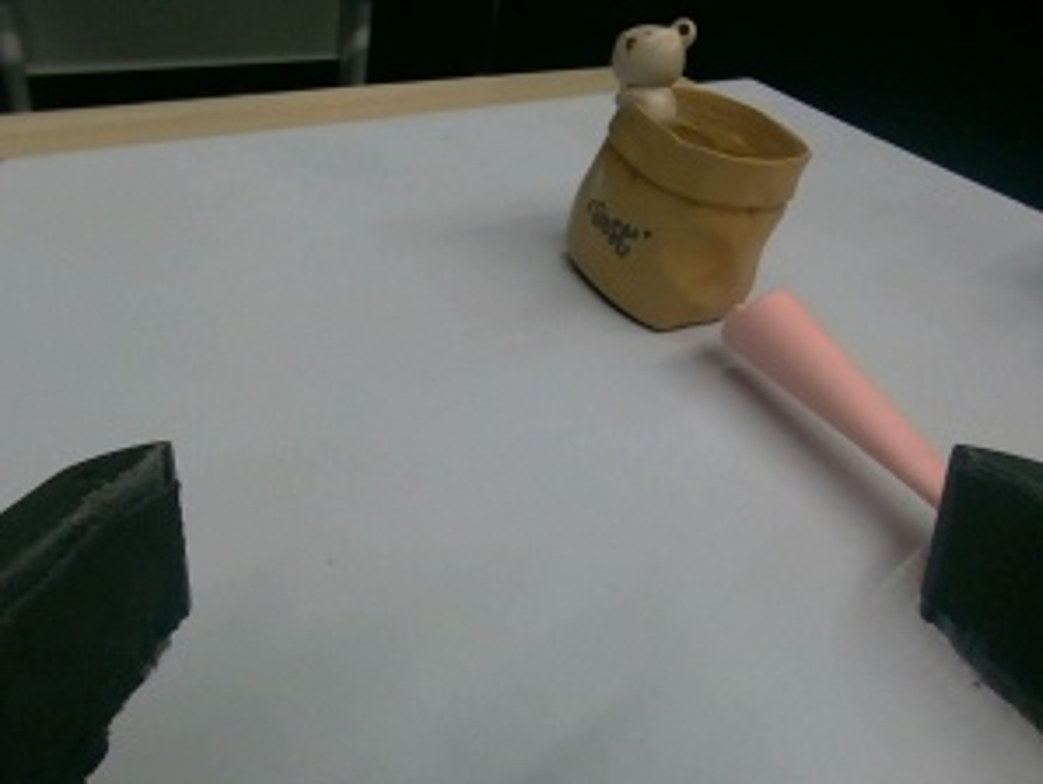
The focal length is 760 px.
### Sliding the handle located at <778, 337> straight sideways out of the frame, which way is the shorter trip, left or right?
A. left
B. right
B.

### If this photo were printed mirror-reversed across a two-page spread, which page would the small tan cup located at <691, 180> be on, right or left?
A. right
B. left
B.

